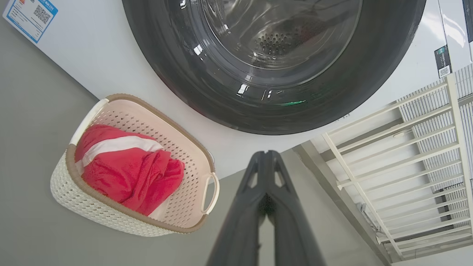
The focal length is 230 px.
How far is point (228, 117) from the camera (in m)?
0.469
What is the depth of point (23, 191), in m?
0.349
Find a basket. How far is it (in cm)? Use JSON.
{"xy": [122, 110], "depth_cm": 46.6}
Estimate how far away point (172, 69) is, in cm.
42.6
